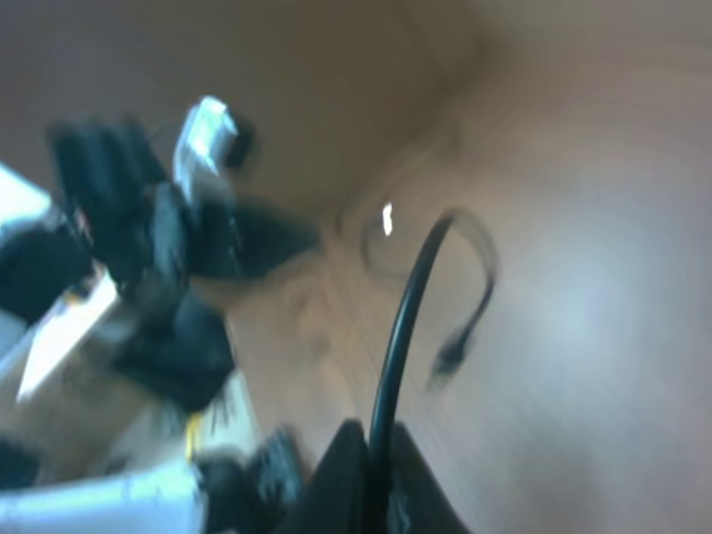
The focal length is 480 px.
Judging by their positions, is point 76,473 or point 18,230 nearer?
point 18,230

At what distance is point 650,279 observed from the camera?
467 millimetres

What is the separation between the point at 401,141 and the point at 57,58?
58.6 cm

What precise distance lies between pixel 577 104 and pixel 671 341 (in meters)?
0.383

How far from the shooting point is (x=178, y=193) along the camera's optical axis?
0.336 metres

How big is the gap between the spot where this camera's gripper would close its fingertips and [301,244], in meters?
0.256

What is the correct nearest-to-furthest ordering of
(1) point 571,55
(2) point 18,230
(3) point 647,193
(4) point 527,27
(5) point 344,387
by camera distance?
1. (2) point 18,230
2. (3) point 647,193
3. (5) point 344,387
4. (1) point 571,55
5. (4) point 527,27

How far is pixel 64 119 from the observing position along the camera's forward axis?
805 millimetres

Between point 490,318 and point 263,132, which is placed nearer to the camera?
point 490,318

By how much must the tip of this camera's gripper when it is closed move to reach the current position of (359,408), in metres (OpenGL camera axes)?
(0.002, -0.153, -0.543)

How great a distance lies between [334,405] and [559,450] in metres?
0.321

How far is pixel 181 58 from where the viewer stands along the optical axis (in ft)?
2.662

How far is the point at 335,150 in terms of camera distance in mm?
965

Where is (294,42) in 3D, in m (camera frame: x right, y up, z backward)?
(-0.108, 0.397, -0.852)

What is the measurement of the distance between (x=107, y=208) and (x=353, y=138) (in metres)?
0.658

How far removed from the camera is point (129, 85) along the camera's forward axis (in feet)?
2.651

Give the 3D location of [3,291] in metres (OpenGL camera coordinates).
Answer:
(-0.249, -0.017, -0.348)

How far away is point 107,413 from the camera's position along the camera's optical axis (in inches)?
105.96

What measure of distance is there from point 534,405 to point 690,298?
7.01 inches

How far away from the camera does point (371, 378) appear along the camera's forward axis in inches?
25.67

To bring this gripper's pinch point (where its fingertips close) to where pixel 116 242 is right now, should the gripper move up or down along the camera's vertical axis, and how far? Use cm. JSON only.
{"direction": "up", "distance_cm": 5.3}

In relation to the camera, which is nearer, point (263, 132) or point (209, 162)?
point (209, 162)

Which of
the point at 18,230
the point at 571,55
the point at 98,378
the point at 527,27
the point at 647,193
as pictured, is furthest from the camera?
the point at 98,378

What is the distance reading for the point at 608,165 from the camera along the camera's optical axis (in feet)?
1.883

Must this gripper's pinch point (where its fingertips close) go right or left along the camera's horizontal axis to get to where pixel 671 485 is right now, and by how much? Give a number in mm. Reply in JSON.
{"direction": "right", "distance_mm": 248}

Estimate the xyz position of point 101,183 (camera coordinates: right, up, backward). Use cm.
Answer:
(-19.1, 6.3, -36.9)

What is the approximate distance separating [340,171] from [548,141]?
443 millimetres
